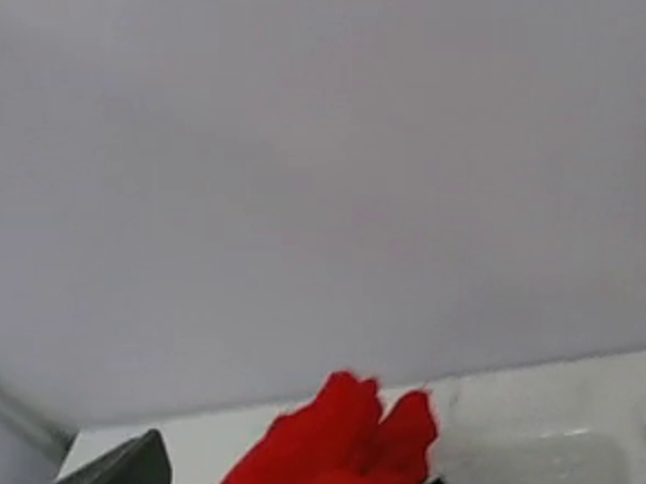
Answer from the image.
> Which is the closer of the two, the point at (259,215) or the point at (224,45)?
point at (224,45)
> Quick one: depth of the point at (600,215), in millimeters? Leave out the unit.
567
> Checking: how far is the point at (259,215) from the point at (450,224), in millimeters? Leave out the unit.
144
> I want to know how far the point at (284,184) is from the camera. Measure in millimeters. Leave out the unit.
628
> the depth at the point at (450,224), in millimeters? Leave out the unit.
610
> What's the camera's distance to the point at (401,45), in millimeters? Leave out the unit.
517
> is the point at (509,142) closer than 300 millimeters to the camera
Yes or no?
no
